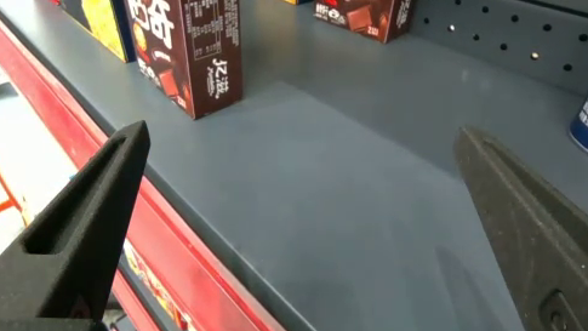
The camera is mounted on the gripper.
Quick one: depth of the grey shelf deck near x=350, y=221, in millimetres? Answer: About 231 mm.
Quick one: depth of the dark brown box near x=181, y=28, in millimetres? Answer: About 246 mm.
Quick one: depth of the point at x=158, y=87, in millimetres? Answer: About 317 mm.
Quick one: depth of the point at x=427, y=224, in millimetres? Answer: About 233 mm.
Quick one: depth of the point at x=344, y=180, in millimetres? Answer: About 254 mm.
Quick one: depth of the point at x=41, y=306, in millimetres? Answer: About 64 mm.
